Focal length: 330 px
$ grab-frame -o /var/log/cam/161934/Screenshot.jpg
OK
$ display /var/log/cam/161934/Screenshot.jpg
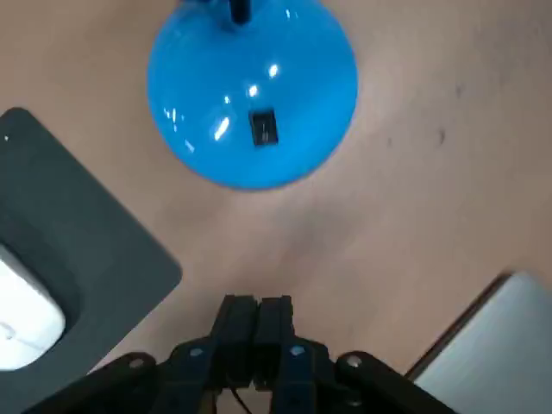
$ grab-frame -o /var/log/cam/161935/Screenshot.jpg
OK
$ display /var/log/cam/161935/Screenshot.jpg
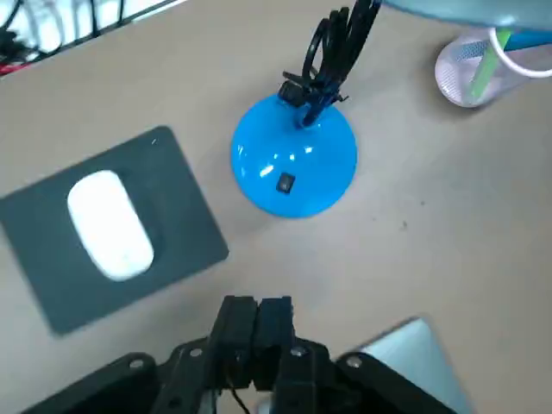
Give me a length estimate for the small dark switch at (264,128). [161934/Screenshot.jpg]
It's 2.2 centimeters long.

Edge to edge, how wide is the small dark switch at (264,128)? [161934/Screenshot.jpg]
Best guess: 1.5 centimeters.

